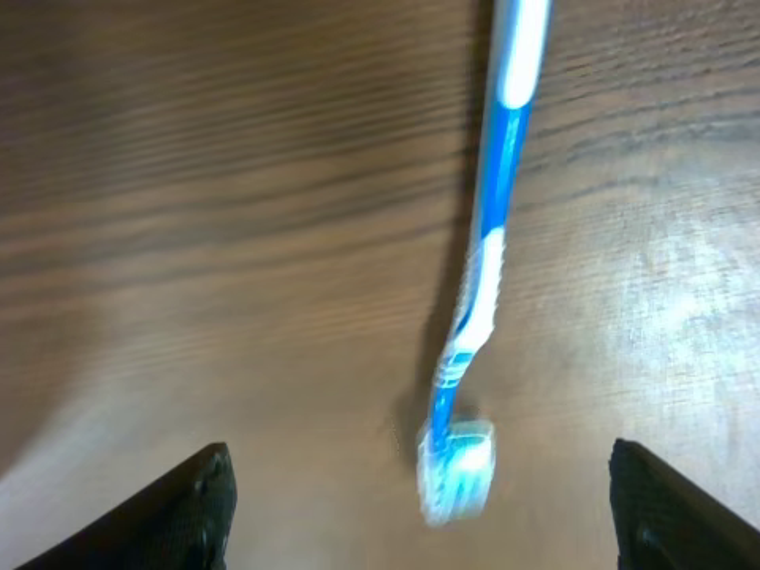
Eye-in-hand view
Prompt: Could you estimate how far the blue-and-white toothbrush at <458, 444> is from the fingertips of the gripper? Round it. Answer in a sentence.
Response: Measured from the fingertips, the blue-and-white toothbrush at <458, 444> is 10cm away.

